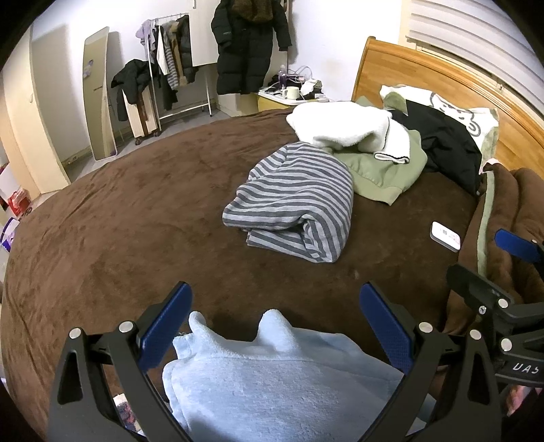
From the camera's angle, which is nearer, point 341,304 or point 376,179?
point 341,304

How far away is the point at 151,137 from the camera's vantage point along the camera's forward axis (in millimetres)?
1679

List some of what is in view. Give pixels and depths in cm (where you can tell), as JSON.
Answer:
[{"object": "bed", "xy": [119, 211], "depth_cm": 43.7}, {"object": "blue fleece", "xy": [272, 381]}, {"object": "headboard", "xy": [425, 68]}]

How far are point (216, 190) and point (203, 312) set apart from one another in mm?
294

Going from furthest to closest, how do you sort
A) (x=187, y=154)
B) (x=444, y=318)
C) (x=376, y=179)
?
(x=187, y=154)
(x=376, y=179)
(x=444, y=318)

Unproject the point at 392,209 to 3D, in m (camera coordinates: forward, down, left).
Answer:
(0.465, -0.042, -0.289)

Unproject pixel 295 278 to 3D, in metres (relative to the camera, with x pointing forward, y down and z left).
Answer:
(0.349, 0.088, -0.034)

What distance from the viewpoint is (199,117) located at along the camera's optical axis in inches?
77.33

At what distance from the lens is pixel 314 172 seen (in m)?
0.39

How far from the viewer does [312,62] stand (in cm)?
132.8

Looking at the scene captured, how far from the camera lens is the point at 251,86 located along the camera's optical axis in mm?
1413

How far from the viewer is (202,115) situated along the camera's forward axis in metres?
1.99

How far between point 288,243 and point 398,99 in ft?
3.13

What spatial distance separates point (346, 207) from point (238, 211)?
189 mm

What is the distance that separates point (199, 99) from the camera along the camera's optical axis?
6.274 ft

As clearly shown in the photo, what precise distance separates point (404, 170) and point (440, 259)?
0.27 meters

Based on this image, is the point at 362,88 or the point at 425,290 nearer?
the point at 425,290

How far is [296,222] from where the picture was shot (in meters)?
0.33
